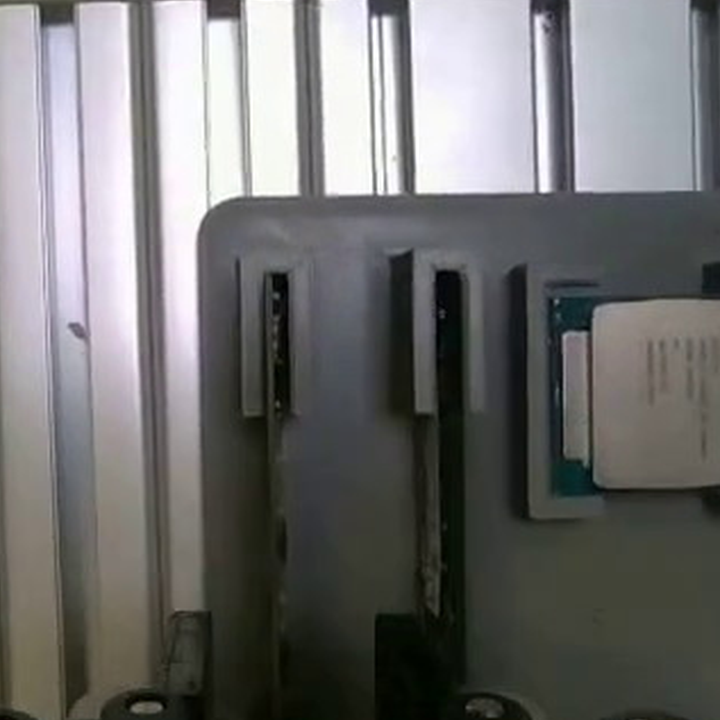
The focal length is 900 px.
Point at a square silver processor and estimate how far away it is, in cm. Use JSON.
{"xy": [675, 364], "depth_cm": 19.7}
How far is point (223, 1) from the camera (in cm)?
21.9
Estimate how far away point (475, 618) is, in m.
0.212
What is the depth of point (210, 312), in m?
0.213
